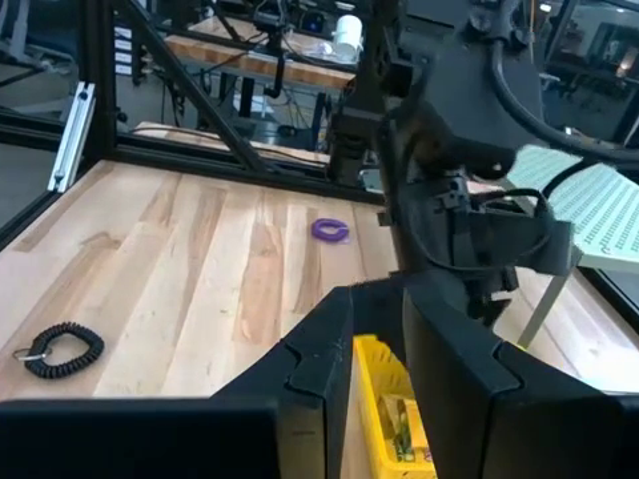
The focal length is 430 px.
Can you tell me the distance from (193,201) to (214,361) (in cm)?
28.3

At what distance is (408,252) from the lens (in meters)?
0.265

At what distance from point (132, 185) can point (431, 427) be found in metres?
0.586

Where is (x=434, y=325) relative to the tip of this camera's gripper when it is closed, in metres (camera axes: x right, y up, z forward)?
(0.005, 0.002, -0.025)

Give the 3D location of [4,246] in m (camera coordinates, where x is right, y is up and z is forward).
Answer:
(-0.306, -0.007, 0.439)

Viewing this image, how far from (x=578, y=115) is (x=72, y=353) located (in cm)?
441.2

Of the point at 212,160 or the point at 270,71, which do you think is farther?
the point at 270,71

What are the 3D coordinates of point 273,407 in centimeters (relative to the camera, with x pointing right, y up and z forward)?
(-0.4, -1.4, 3.5)

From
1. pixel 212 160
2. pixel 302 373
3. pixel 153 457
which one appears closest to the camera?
pixel 153 457

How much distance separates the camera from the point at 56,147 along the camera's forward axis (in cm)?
63.8

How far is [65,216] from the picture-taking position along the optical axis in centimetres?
50.4

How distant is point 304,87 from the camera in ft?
5.253

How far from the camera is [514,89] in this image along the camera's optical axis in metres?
0.203

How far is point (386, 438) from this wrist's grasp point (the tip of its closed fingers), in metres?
0.236

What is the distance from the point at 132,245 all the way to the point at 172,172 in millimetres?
203

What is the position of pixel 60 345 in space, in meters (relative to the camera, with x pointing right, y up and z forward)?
(-0.201, -0.083, 0.350)

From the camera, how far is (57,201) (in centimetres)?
52.7

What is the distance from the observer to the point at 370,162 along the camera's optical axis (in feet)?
2.343

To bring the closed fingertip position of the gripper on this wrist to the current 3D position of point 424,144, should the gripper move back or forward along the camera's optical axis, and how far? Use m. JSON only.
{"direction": "forward", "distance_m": 0.122}

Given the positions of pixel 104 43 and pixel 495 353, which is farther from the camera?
pixel 104 43

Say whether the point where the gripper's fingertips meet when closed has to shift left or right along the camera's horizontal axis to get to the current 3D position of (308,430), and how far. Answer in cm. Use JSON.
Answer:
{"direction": "left", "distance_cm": 1.9}

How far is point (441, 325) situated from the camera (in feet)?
0.271

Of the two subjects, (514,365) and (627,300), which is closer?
(514,365)

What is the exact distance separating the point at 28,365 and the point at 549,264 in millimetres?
360

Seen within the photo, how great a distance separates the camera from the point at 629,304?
54.4 centimetres

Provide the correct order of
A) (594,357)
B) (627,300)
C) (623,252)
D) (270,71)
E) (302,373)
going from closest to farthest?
(302,373) < (623,252) < (594,357) < (627,300) < (270,71)

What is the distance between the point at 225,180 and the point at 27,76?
8.958 ft
